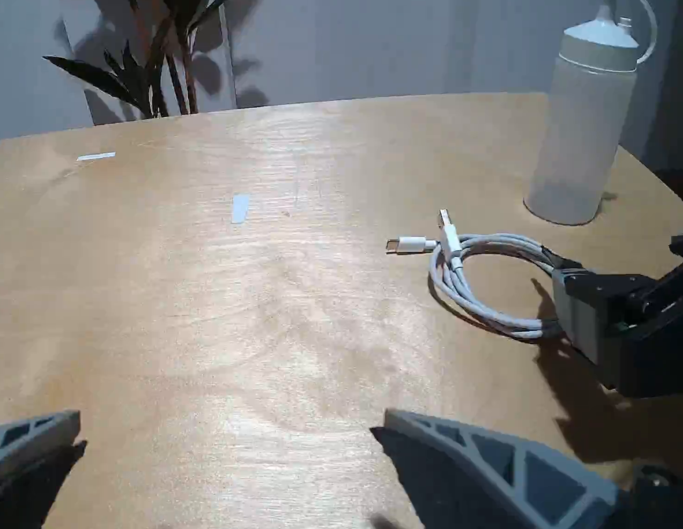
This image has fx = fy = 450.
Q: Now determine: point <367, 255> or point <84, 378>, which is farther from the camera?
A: point <367, 255>
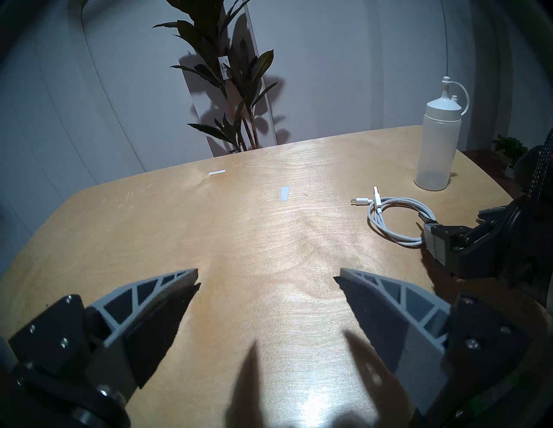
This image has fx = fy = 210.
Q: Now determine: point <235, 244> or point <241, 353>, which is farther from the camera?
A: point <235, 244>
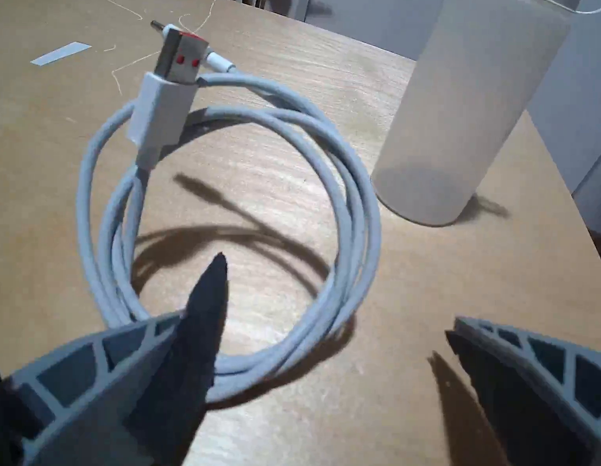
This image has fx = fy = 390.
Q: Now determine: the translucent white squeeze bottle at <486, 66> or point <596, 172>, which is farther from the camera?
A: point <596, 172>
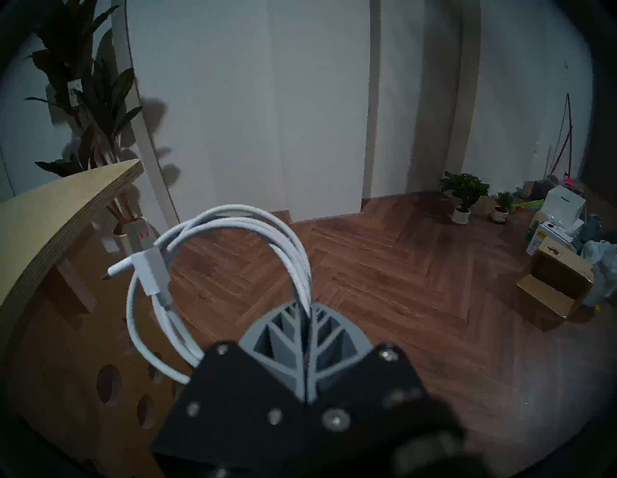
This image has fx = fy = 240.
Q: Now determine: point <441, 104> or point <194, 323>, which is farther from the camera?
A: point <441, 104>
